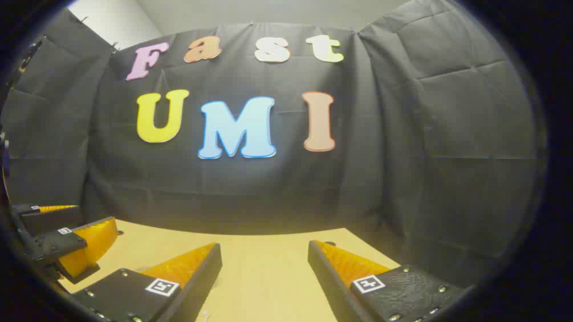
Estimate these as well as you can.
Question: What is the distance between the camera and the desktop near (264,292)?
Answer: 31.3 centimetres

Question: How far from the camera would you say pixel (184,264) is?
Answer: 9.0 centimetres

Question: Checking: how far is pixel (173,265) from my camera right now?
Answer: 8.4 centimetres

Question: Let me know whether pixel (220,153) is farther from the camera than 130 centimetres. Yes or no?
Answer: no

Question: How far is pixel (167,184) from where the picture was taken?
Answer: 73.4 centimetres

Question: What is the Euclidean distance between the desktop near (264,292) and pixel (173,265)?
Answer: 34.8 centimetres

